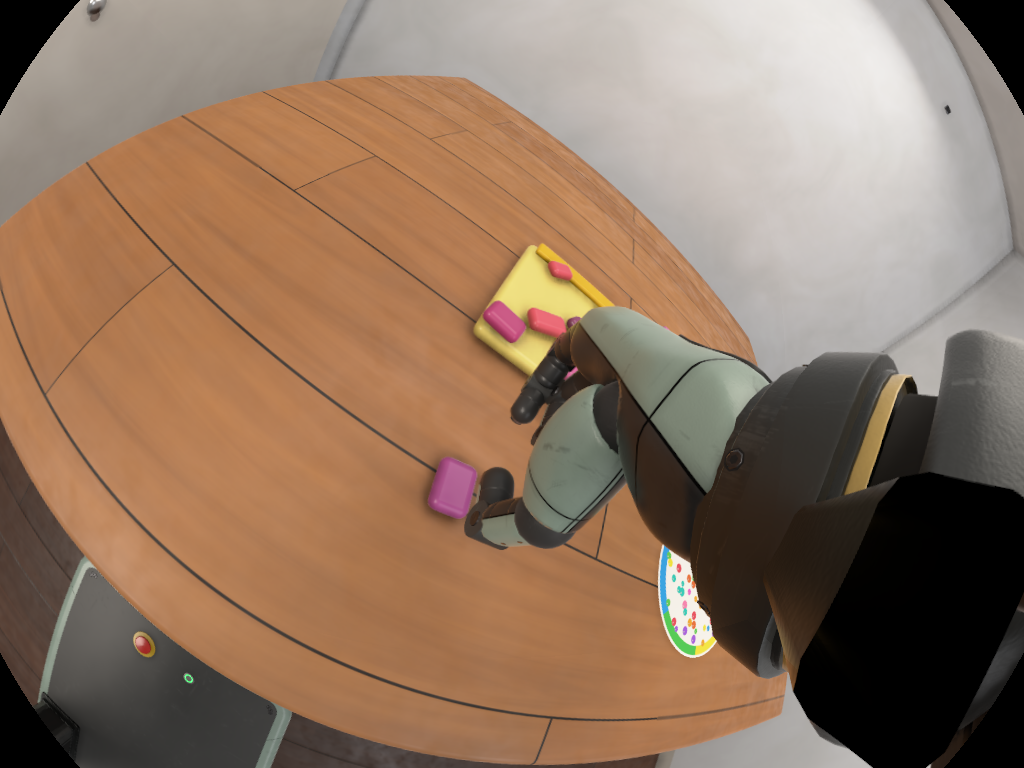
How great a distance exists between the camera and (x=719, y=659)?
30.8 cm

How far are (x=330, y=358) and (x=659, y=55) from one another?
1360mm

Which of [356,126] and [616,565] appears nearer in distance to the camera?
[616,565]

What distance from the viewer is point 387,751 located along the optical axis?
495 millimetres

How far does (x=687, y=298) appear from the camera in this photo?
2.678 feet

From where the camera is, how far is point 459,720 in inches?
6.08

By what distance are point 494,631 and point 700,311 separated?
907 millimetres

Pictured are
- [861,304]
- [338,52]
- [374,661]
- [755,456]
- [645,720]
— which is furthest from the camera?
[861,304]

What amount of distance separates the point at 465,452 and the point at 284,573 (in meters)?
0.158

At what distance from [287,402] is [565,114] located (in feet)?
4.354

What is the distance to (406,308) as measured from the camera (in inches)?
11.47

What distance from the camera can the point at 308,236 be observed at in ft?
0.858

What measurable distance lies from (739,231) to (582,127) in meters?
0.728

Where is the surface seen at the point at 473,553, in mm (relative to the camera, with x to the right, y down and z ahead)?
(-27, 120, 226)

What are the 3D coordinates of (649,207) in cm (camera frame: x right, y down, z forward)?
(53.4, -68.6, 116.3)

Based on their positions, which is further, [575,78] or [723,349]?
[575,78]

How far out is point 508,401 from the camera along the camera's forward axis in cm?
31.0

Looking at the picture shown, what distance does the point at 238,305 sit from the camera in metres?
0.200

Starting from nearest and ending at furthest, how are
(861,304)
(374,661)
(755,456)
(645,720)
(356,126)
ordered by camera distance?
(755,456) → (374,661) → (645,720) → (356,126) → (861,304)

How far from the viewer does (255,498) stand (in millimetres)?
161

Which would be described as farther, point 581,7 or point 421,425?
point 581,7

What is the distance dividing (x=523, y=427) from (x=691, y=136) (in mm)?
1268

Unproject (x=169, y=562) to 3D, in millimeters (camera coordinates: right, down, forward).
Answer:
(-194, 101, 109)
